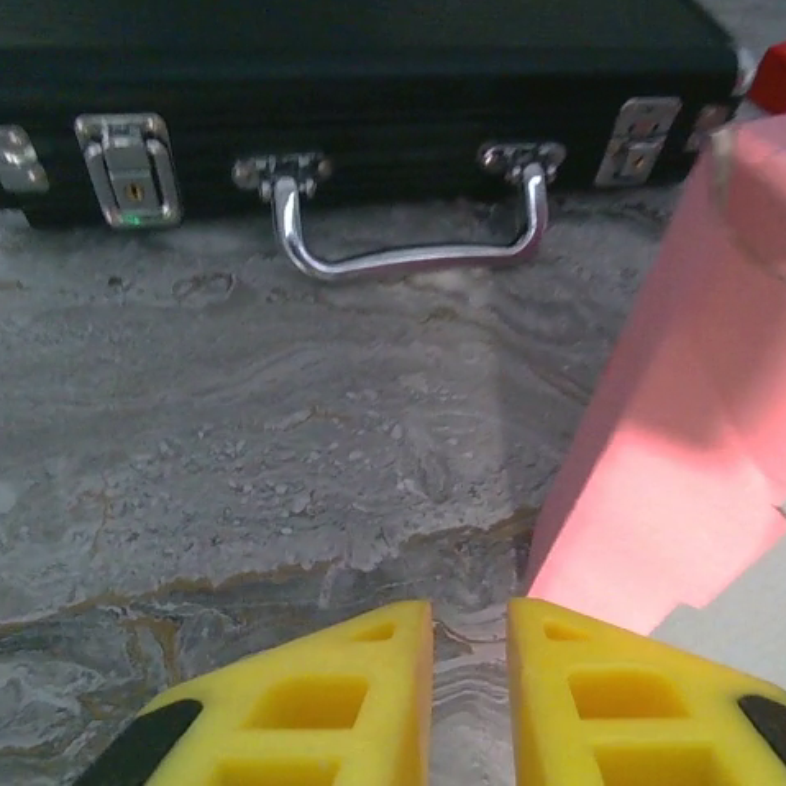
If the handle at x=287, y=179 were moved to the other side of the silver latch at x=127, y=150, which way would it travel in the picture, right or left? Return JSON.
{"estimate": "left"}
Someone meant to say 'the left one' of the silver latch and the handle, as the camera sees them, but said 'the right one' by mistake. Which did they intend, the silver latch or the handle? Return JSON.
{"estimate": "the silver latch"}
